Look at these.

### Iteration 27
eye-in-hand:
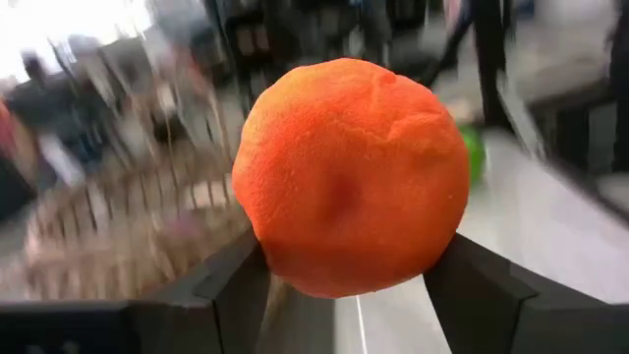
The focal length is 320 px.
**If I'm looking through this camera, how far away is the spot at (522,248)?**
373 millimetres

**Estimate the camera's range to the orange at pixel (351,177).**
82 millimetres

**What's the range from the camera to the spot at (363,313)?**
377 millimetres

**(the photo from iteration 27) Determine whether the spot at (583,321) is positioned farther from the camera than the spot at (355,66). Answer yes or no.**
no

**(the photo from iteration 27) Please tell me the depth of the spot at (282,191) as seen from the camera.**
84 millimetres


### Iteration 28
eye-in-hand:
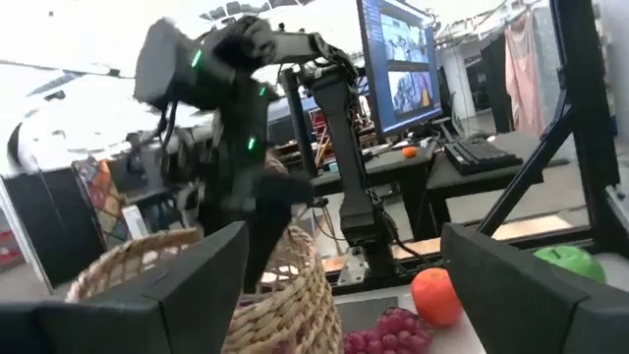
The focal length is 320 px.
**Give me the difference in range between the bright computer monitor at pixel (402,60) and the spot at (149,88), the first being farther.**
746 millimetres


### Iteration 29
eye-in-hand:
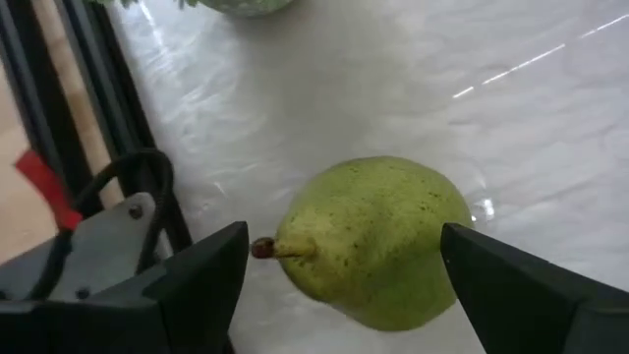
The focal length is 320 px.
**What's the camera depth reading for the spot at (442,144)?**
178 millimetres

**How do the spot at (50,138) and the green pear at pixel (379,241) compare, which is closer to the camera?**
the green pear at pixel (379,241)


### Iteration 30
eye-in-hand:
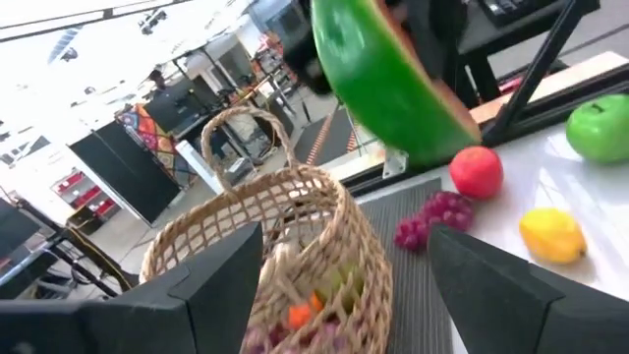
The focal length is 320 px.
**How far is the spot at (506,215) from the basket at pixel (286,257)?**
323 millimetres

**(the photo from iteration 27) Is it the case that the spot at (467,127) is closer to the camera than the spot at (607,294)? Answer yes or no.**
no

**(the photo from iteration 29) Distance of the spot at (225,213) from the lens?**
203 millimetres

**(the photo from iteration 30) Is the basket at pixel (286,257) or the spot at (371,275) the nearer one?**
the basket at pixel (286,257)

